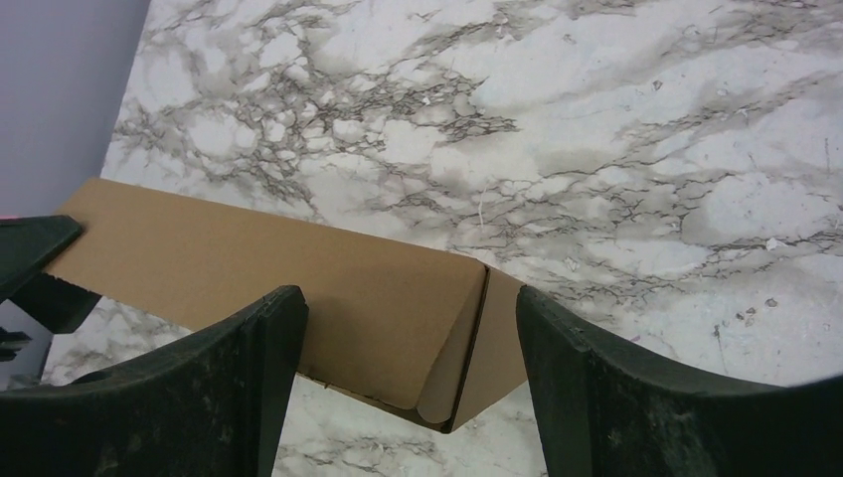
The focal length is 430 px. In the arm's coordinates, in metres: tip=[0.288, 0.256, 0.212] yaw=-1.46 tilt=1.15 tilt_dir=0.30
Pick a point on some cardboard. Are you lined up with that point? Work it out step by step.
Cardboard: pixel (411, 340)
Spot straight below the gripper: (410, 296)
Gap right in the image ≈ 0.002 m
Gap up in the image ≈ -0.015 m
Image right, in the arm's axes = (cos(yaw), sin(yaw)) = (cos(-1.46), sin(-1.46)) = (0.111, -0.994)
Image up, in the arm's axes = (-sin(yaw), cos(yaw)) = (0.994, 0.111)
Move = gap right * image right + gap up * image up = 0.002 * (0.111, -0.994) + (-0.015) * (0.994, 0.111) = (-0.015, -0.004) m
Target = tip + move = (0.288, 0.256) + (-0.015, -0.004) = (0.273, 0.252) m
Distance to move = sqrt((-0.015)^2 + (-0.004)^2) = 0.016 m
Lined up (within 0.02 m)? 0.016 < 0.02, so yes
